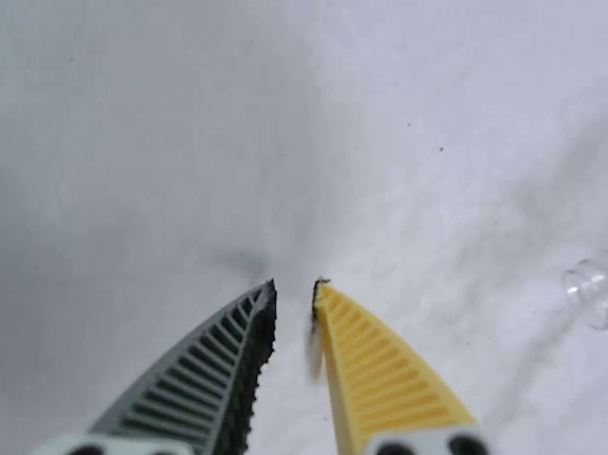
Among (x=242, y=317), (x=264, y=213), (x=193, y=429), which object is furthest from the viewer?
(x=264, y=213)

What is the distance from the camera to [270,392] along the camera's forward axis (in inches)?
5.55

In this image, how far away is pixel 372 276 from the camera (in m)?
0.140

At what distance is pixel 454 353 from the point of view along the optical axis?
14.3 centimetres

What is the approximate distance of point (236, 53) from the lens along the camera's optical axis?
0.133 metres

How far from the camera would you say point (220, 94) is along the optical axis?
0.439 feet

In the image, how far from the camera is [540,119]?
140mm

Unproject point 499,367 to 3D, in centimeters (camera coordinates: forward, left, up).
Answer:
(14.4, -6.3, -4.5)

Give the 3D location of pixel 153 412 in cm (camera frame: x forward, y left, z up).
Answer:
(8.0, 2.7, -3.3)

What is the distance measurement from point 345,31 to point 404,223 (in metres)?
0.061

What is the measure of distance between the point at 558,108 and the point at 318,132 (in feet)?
0.248

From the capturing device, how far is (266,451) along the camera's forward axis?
14.2cm

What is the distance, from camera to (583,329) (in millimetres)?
144

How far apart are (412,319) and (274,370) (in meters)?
0.047

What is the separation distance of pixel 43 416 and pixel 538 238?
0.164m

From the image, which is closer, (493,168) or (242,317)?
(242,317)

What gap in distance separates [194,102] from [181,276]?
0.173ft

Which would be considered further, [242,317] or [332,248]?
[332,248]

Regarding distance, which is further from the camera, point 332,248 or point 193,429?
point 332,248

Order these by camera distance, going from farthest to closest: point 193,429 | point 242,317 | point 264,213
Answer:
1. point 264,213
2. point 242,317
3. point 193,429

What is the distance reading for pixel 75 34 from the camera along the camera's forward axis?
0.428 feet

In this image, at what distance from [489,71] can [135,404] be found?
13.2 centimetres

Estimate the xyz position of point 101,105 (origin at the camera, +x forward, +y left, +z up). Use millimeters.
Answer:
(132, 59, 36)
